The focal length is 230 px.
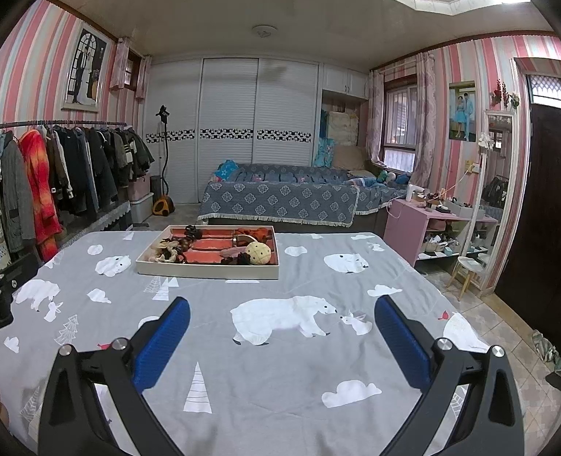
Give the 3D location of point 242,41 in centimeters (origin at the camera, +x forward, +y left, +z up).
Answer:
(249.5, 56.7, 281.1)

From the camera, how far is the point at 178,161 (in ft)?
11.02

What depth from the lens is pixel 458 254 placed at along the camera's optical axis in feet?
5.66

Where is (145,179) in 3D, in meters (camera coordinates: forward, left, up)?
(2.769, 1.942, 0.704)

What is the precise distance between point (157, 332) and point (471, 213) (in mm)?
2419

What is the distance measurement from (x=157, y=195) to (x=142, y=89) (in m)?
1.80

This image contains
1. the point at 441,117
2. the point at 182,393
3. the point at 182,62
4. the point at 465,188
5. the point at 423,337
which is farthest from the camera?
the point at 182,62

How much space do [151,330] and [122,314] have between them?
0.36 m

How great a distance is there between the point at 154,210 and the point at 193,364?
3350 millimetres

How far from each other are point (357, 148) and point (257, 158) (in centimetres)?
176.3

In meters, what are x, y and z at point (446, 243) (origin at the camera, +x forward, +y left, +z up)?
(1.737, -1.607, -0.143)

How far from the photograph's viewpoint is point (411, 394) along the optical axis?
195 millimetres

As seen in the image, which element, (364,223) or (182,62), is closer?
(364,223)

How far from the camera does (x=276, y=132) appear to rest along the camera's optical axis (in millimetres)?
3465

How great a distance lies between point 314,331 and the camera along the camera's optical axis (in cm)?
32.7

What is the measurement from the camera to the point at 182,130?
10.488 feet

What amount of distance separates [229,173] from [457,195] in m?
2.75

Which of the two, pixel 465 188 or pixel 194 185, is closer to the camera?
pixel 465 188

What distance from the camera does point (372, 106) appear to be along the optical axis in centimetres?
312.5

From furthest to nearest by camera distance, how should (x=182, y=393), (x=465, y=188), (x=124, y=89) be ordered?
(x=124, y=89)
(x=465, y=188)
(x=182, y=393)

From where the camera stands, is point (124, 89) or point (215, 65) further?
point (215, 65)

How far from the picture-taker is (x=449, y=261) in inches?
71.60

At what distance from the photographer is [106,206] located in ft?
6.43
